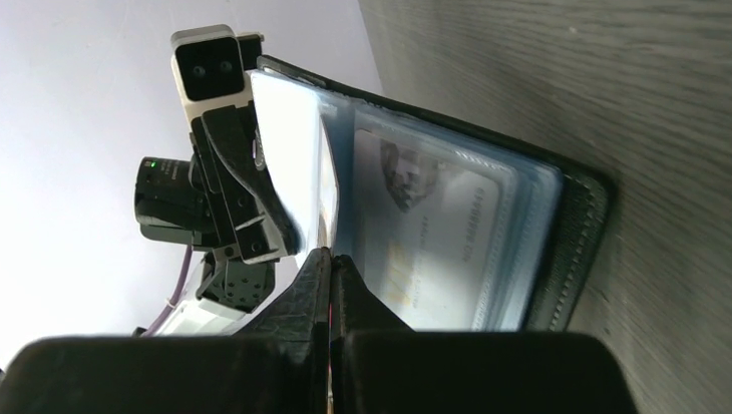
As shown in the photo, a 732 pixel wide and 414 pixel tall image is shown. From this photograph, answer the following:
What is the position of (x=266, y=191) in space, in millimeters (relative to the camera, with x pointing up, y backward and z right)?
(8, -224, -52)

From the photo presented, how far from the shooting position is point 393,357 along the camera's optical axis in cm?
3.3

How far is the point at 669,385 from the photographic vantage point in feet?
0.348

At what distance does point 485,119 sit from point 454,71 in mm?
39

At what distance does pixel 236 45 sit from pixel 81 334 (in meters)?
0.784

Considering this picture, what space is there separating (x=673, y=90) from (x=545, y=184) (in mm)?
31

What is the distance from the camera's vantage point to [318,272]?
119 millimetres

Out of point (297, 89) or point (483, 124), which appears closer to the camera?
point (297, 89)

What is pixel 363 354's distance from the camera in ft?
0.114

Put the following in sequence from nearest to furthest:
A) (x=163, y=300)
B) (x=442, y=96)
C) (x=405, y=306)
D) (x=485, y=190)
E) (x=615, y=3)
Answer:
(x=615, y=3) → (x=485, y=190) → (x=405, y=306) → (x=442, y=96) → (x=163, y=300)

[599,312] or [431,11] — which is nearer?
[599,312]

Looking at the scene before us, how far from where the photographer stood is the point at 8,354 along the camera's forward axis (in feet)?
2.632

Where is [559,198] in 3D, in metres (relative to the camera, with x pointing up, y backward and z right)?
(0.002, -0.101, 0.044)

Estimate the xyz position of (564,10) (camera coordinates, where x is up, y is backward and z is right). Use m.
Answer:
(0.044, -0.100, 0.045)

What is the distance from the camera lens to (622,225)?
104 millimetres

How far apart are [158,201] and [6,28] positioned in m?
0.476

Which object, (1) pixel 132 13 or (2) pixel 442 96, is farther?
(1) pixel 132 13

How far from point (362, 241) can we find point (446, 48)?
0.112 meters

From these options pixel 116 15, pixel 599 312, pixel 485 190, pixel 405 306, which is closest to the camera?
pixel 485 190

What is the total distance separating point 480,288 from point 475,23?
9.8 centimetres

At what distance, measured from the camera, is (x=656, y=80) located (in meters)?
0.079

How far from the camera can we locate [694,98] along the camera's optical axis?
0.071m

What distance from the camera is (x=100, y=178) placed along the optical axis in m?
0.678
